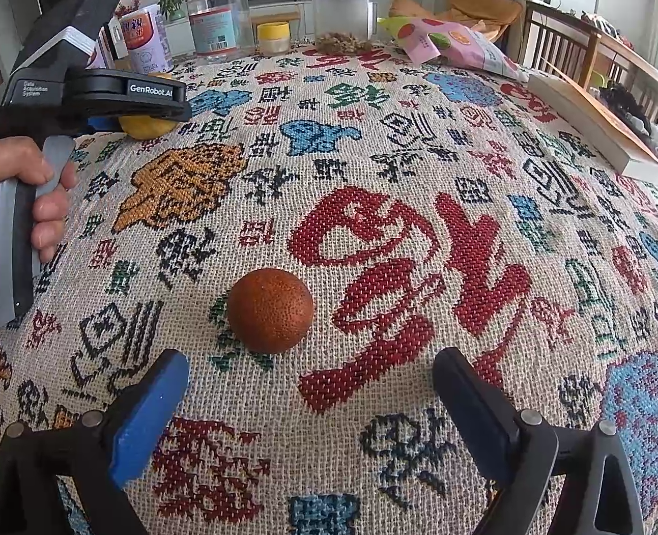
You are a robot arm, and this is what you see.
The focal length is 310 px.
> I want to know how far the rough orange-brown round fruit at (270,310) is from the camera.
4.2 in
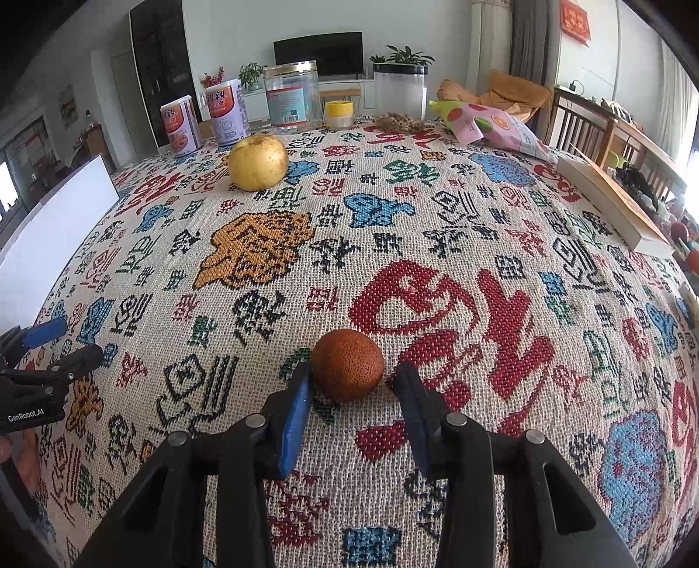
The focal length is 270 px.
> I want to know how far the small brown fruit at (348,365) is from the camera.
4.1 in
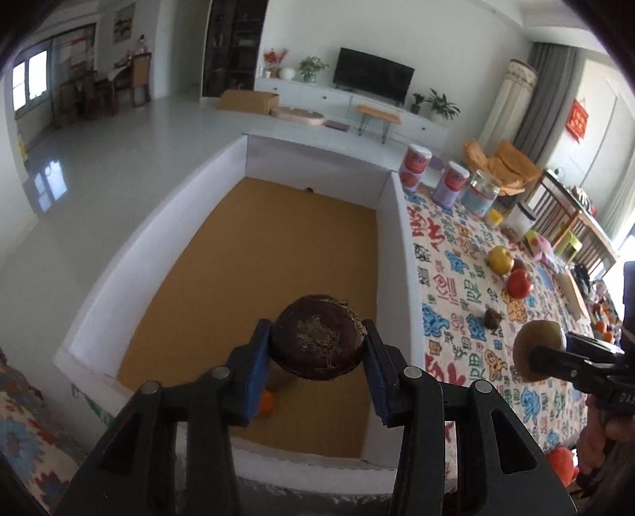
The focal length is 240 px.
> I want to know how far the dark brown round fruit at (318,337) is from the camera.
4.0 in
